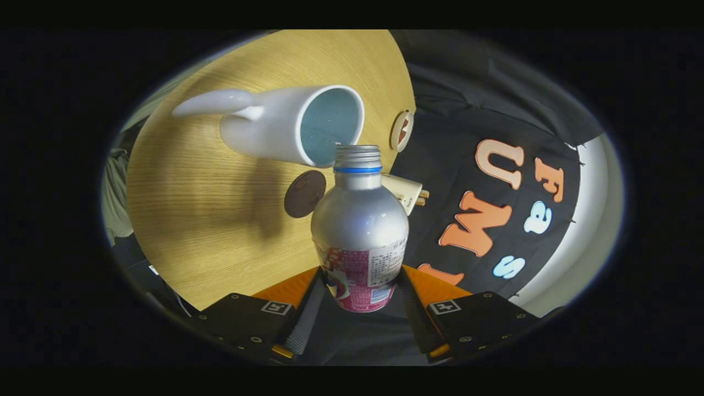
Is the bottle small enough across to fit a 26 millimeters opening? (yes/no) no
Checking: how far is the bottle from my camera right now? about 100 millimeters
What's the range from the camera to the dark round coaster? about 275 millimeters
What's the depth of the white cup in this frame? about 88 millimeters
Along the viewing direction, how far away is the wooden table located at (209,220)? about 132 millimeters
